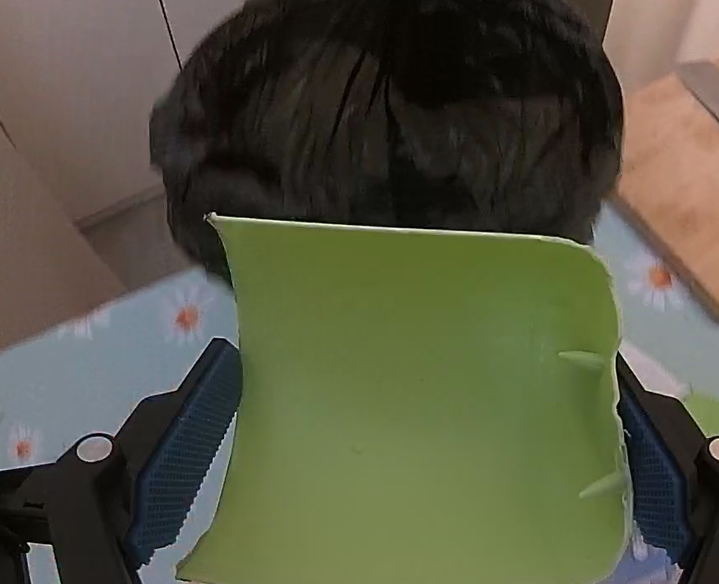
In terms of distance to the camera, which is greater: the spot at (20, 172) or the spot at (599, 81)? Answer in a sentence. Comparing the spot at (20, 172) with the spot at (599, 81), the object at greater depth is the spot at (20, 172).
The spot at (461, 175) is how far from the camera, in cm? Answer in a sentence. The camera is separated from the spot at (461, 175) by 40.2 centimetres.
If I'm looking through this camera, how far away is the spot at (21, 412), in cm? Answer in a sentence. The image puts the spot at (21, 412) at a depth of 34.4 centimetres.
Report the depth value at the spot at (157, 220). In cm, please. Answer in a sentence. From where the picture was taken, the spot at (157, 220) is about 142.8 centimetres away.
